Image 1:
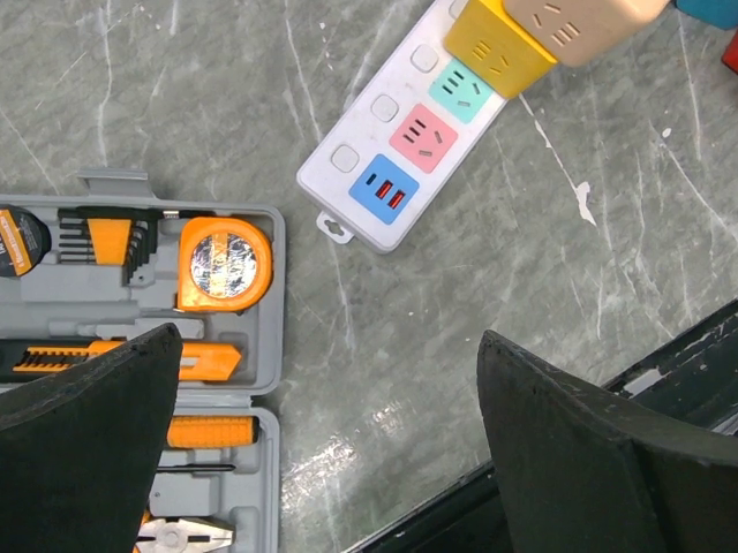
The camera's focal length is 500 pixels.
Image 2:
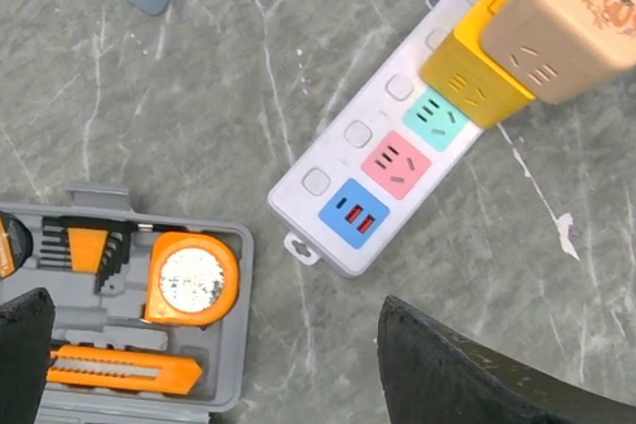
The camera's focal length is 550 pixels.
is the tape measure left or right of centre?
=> left
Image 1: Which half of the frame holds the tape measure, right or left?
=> left
